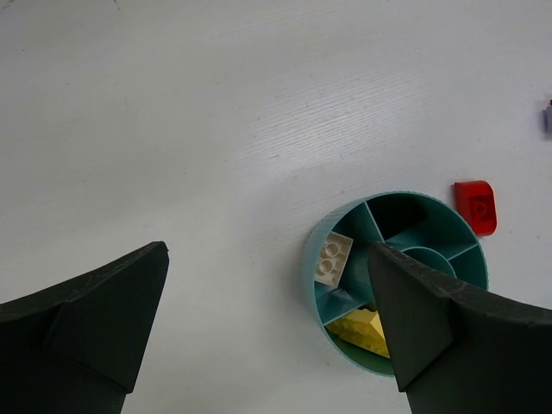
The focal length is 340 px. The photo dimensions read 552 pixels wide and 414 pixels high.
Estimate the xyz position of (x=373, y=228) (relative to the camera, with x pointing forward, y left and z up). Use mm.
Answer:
(275, -77, -14)

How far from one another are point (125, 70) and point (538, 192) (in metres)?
0.48

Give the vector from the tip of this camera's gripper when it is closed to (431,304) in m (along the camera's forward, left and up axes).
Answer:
(-0.061, -0.046, -0.008)

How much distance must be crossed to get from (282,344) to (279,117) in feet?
0.78

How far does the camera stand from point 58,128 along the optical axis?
0.34 metres

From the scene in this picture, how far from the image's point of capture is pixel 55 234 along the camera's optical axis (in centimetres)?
33.2

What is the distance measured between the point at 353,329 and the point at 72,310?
0.780 ft

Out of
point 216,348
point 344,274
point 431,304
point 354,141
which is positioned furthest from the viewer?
point 354,141

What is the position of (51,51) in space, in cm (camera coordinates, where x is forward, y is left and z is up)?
(34.0, 23.2, 16.4)

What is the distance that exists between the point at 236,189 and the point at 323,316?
0.508 feet

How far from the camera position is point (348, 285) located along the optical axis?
308 millimetres

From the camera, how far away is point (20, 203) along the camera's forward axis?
330mm

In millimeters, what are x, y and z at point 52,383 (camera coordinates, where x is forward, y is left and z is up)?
(76, 51, -39)

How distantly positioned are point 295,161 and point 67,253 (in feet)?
0.81

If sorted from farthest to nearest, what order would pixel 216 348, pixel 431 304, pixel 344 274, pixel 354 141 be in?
pixel 354 141
pixel 216 348
pixel 344 274
pixel 431 304

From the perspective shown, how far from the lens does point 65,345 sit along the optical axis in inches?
3.14

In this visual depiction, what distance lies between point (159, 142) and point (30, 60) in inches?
6.01

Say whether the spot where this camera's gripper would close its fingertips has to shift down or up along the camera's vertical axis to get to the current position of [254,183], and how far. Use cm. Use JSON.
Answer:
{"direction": "up", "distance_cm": 4.6}

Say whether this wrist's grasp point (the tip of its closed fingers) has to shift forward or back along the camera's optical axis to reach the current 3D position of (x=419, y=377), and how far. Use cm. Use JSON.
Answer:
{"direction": "back", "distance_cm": 5.2}

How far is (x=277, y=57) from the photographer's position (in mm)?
364

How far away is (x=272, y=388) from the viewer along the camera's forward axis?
0.35 meters

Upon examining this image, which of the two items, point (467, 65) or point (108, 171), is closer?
point (108, 171)

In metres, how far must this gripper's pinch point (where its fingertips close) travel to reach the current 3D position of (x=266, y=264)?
0.21

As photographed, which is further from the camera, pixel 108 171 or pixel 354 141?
pixel 354 141

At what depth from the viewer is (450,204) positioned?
37.6 cm

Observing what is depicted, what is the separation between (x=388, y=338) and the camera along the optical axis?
0.12 meters
